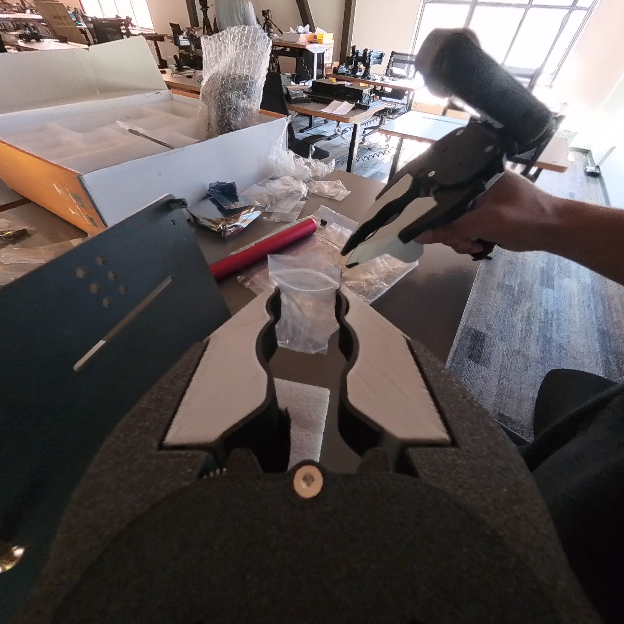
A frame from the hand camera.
Could you figure out which of the spot at (115, 423) and the foil bag near (233, 219) is farther away?

the foil bag near (233, 219)

I want to know how far the box near (141, 158) is from the camera. (Unit: cm)

28.6 cm

How far does the camera sit from the spot at (155, 278), in cm?

14.5 cm

How far is the spot at (331, 416) from me, looking through this camera, in cm?

19.7 cm

In this image, is the spot at (191, 38) over 300 cm away from the camera? True or false?

true

Depth to the spot at (294, 102), please. (Unit: cm)

229.6 cm

